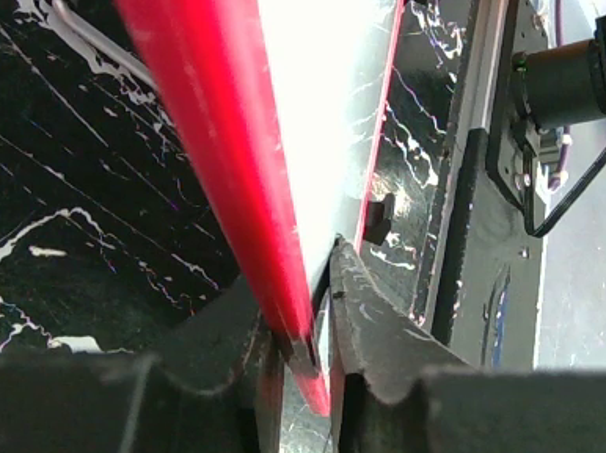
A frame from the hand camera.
Operator: Which lies at the greater depth: pixel (x=457, y=96) or pixel (x=83, y=82)?
[a] pixel (x=83, y=82) [b] pixel (x=457, y=96)
Robot: [b] pixel (x=457, y=96)
Operator: Is pixel (x=463, y=322) or pixel (x=29, y=190) the nearer one?
[a] pixel (x=29, y=190) [b] pixel (x=463, y=322)
Robot: [a] pixel (x=29, y=190)
Operator: Is pixel (x=412, y=127) located more distant from the camera compared to pixel (x=79, y=77)?
[a] Yes [b] No
Robot: [a] Yes
Operator: How far is pixel (x=69, y=329) from where the picture was taken?
[a] 188 millimetres [b] 119 millimetres [c] 48 millimetres [d] 76 millimetres
Robot: [a] 188 millimetres
Operator: Length of the straight line joining pixel (x=69, y=329) and pixel (x=79, y=77)?
[a] 41 millimetres [b] 80 millimetres
Robot: [b] 80 millimetres
